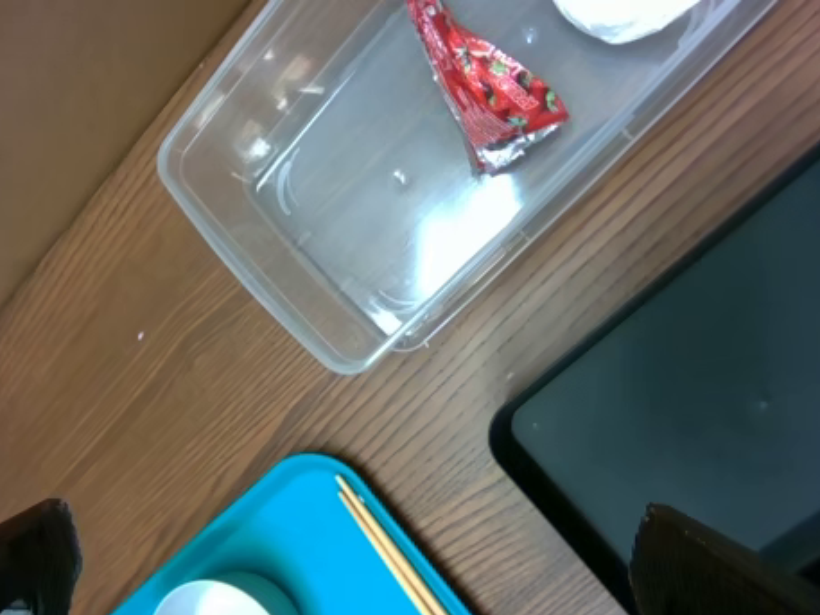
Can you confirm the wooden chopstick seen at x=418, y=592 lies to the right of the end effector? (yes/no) yes
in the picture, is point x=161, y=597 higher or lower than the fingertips lower
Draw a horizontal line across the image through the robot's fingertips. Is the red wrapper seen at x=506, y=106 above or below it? above
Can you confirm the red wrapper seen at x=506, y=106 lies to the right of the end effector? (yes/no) yes
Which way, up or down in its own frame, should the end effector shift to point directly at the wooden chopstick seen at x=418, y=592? down
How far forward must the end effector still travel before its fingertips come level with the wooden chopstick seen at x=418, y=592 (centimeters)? about 21.5 centimeters
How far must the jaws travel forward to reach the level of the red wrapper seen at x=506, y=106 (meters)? about 0.312 meters
